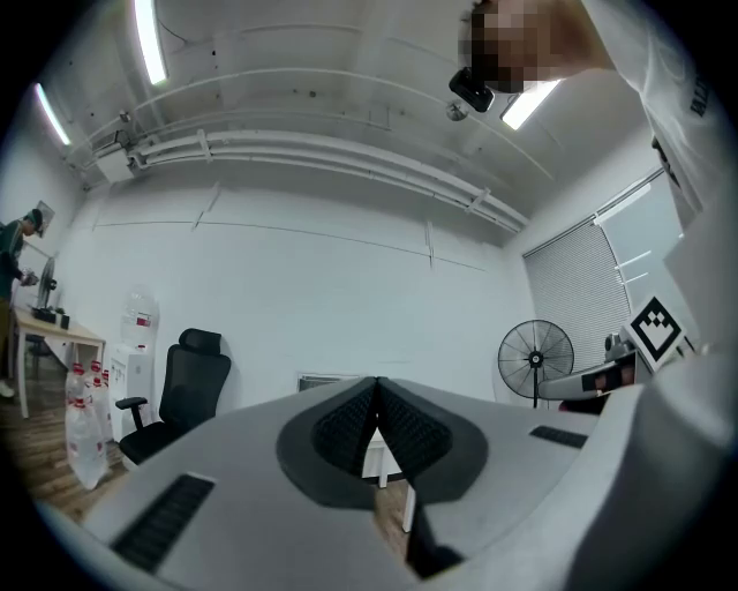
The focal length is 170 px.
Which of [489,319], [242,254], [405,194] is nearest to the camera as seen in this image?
[242,254]

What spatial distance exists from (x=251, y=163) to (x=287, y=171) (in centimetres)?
54.1

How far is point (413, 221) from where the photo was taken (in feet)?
6.324

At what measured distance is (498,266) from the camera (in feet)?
6.962

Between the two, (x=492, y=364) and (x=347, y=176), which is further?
(x=347, y=176)

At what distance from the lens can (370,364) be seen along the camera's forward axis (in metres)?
1.309

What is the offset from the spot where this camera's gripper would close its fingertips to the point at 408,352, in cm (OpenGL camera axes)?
(30.9, -44.2, -130.7)

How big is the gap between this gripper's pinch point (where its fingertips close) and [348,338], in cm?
126.6

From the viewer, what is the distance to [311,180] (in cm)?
175.1

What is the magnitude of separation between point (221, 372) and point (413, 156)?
2.931 meters

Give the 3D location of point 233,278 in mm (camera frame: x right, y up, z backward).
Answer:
(-1139, 130, -1214)

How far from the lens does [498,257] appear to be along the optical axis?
218.2 cm

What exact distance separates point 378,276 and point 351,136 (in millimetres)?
1797

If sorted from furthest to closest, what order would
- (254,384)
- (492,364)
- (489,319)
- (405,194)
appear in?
(405,194)
(489,319)
(492,364)
(254,384)

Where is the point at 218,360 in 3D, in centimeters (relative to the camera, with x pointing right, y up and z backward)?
(-107.0, -46.5, -94.1)

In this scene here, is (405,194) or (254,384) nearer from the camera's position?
(254,384)

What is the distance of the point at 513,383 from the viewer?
1.336 meters

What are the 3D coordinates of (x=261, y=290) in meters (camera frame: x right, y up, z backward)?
(-0.881, 0.033, -1.254)

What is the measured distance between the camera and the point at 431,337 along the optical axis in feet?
4.973

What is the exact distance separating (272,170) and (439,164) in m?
2.112

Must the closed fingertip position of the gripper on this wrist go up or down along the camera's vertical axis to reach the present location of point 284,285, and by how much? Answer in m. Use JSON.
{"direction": "up", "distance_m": 0.124}

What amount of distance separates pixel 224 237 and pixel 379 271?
150.6 cm

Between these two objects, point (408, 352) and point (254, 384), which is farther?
point (408, 352)

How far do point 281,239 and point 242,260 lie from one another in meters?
0.390

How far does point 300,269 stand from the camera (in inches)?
54.90

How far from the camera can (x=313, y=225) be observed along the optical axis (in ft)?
5.118

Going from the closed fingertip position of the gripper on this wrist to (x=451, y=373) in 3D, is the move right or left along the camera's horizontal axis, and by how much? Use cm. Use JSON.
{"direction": "right", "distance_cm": 73.8}
